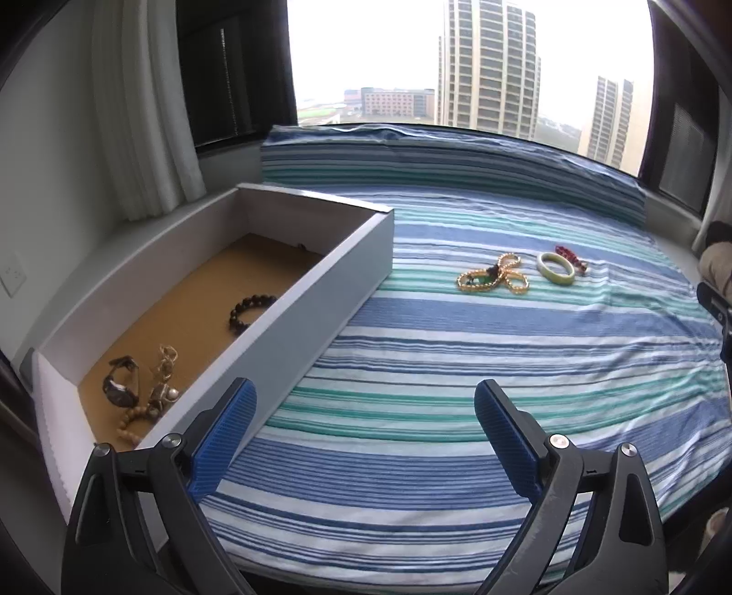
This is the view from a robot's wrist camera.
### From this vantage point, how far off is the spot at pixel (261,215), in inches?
About 18 inches.

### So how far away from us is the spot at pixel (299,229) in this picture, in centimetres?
About 43 centimetres.

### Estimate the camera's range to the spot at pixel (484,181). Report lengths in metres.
About 0.62 metres.

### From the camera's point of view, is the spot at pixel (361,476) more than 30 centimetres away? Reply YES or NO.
NO.

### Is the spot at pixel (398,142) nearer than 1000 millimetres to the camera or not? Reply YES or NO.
YES.

